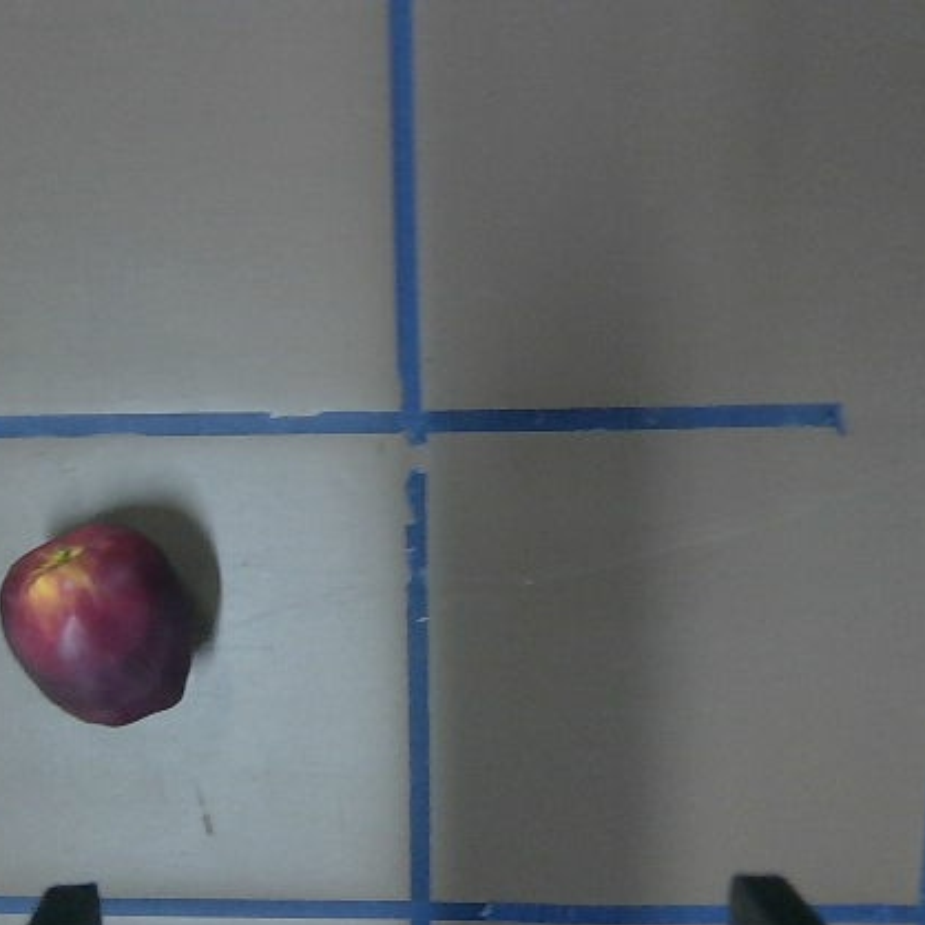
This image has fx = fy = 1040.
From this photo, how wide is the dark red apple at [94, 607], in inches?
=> About 2.9 in
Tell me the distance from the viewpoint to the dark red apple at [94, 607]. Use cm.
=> About 42.6 cm
